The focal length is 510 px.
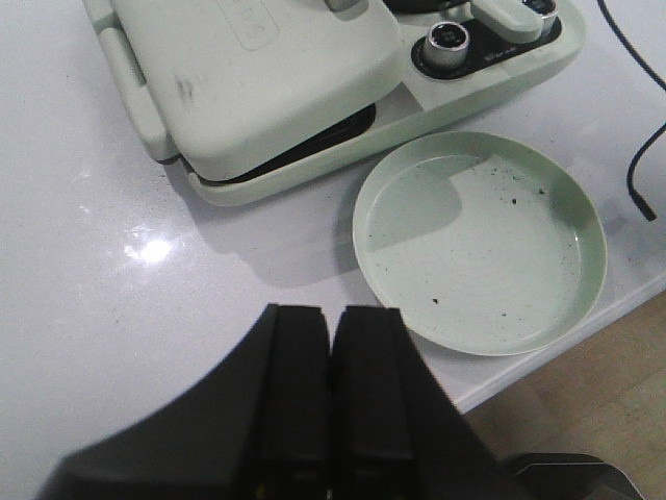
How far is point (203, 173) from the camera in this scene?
0.335m

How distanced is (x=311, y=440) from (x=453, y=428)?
0.068 ft

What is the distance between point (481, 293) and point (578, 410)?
861mm

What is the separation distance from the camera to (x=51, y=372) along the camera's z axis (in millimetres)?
352

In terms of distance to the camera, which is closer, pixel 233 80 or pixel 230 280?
pixel 233 80

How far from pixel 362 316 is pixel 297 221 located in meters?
0.308

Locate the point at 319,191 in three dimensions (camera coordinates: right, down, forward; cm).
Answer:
(-1.1, -3.1, 42.4)

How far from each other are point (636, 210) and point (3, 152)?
0.525 metres

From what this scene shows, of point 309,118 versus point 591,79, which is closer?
point 309,118

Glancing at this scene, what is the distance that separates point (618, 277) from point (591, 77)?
0.202 meters

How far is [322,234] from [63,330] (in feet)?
0.648

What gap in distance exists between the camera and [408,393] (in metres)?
0.083

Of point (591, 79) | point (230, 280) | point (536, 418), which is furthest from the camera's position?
point (536, 418)

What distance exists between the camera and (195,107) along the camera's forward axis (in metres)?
0.327

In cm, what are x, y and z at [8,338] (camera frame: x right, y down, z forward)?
(-22.8, 7.6, 36.3)

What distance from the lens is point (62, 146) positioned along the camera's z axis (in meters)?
0.442

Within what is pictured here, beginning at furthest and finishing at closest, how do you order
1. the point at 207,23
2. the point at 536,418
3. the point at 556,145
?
the point at 536,418
the point at 556,145
the point at 207,23

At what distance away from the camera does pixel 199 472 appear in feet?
0.199

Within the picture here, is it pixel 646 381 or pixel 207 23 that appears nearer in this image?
pixel 207 23

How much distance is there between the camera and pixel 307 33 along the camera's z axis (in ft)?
1.096

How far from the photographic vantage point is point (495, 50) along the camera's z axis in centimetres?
41.1

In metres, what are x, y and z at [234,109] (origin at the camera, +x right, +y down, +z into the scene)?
(-0.062, -0.075, 0.322)

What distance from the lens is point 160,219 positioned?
1.346 feet
